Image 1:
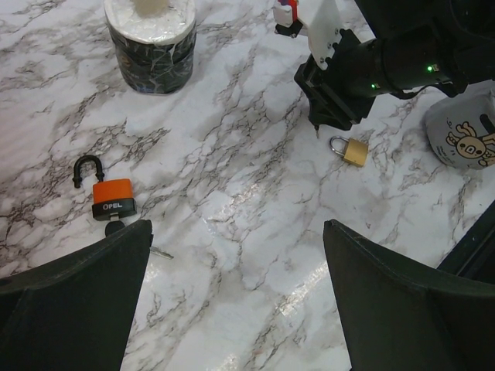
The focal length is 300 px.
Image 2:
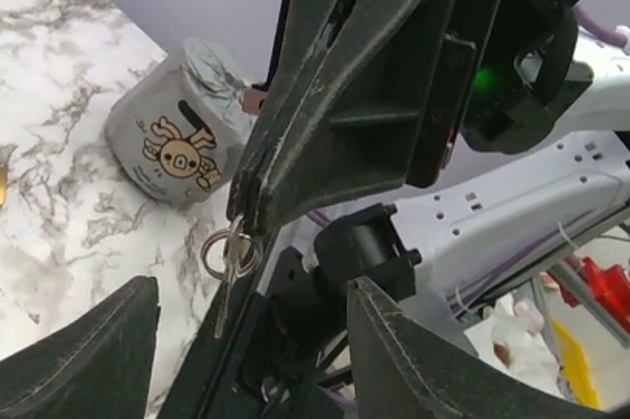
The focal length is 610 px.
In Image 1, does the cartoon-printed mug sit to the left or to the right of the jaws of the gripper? Right
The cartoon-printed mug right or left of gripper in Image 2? Left
